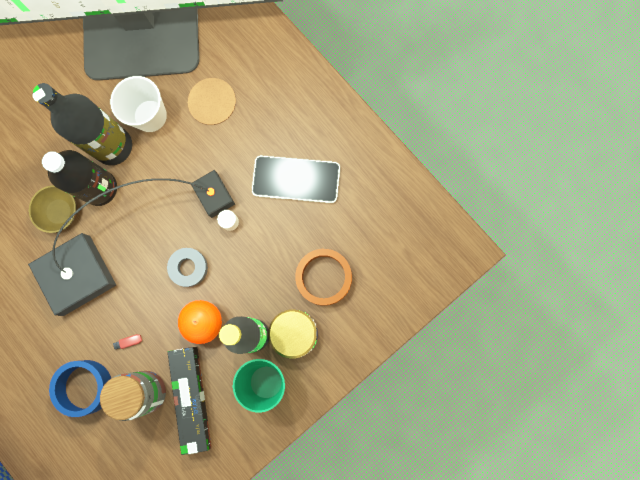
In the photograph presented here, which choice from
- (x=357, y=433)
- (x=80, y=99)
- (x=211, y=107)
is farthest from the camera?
(x=357, y=433)

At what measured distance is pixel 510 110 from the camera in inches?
86.55

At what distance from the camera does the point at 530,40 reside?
2223 millimetres

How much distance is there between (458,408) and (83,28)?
1.40 meters

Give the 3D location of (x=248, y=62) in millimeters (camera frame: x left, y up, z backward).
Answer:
(134, 333, -1386)

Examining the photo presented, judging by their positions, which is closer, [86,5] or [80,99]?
[80,99]

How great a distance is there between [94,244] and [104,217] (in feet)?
0.17

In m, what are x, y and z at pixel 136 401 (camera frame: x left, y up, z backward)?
(0.293, -0.258, -1.180)

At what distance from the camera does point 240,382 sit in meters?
1.25

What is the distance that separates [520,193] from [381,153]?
0.94m

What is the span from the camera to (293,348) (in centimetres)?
127.6

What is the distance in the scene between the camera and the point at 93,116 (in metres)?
1.19

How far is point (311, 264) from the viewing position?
1329 millimetres

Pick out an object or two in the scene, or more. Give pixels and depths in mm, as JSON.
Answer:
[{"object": "cylinder", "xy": [228, 220], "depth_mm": 1312}, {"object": "can", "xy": [292, 333], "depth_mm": 1280}]

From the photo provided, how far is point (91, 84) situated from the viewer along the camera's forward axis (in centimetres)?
140.0

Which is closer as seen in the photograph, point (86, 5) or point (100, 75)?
point (86, 5)

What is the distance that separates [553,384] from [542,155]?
26.10 inches

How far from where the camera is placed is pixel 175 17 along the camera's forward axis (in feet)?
4.58
